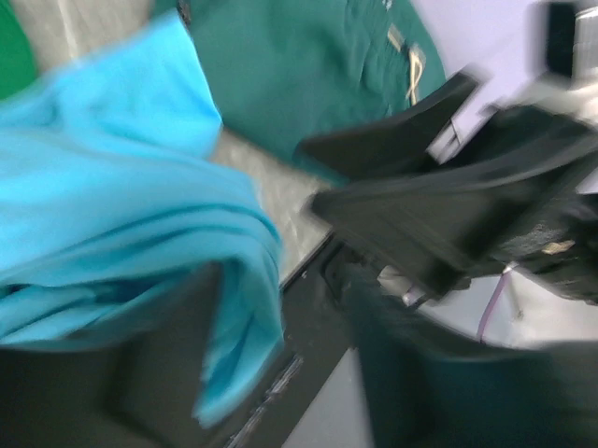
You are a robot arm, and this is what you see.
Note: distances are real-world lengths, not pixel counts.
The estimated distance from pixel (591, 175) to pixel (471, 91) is 0.10 metres.
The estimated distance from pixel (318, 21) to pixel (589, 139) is 0.28 metres.
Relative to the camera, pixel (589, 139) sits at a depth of 0.14 metres.
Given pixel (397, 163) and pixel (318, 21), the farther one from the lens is pixel (318, 21).
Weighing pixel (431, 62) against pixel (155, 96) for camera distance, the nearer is pixel (155, 96).
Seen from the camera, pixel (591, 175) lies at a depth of 0.14 metres.
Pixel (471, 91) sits 0.22 metres from the camera.
